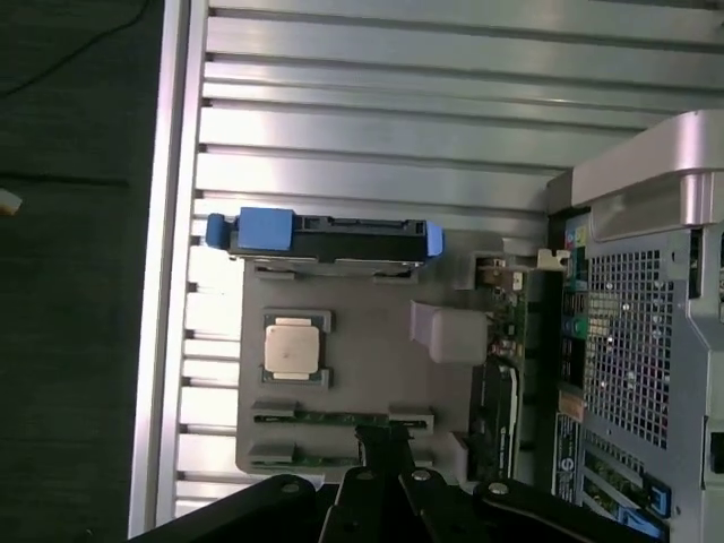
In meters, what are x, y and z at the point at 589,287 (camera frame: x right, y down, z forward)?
(0.168, 0.008, 0.325)

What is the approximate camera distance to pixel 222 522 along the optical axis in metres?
0.085

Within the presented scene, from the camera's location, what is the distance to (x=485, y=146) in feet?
1.260

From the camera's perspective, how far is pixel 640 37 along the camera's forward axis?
1.278 ft

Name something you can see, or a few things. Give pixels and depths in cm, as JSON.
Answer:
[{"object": "ram", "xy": [328, 419], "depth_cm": 35.6}]

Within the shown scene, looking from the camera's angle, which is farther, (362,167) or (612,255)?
(362,167)

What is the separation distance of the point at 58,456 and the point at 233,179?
1189 millimetres

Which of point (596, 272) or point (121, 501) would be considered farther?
point (121, 501)

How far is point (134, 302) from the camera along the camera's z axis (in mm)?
1185

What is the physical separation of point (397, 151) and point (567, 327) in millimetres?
201

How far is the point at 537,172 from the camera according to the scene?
1.265 ft

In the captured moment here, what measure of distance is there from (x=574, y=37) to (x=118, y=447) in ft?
4.316

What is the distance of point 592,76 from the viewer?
0.387m

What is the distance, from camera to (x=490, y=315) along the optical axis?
13.59 inches

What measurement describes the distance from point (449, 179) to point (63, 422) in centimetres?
126.2

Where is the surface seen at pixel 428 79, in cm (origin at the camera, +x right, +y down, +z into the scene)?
(5.8, -17.1, 38.5)

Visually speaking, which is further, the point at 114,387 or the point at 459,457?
the point at 114,387

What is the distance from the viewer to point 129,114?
121.0 cm
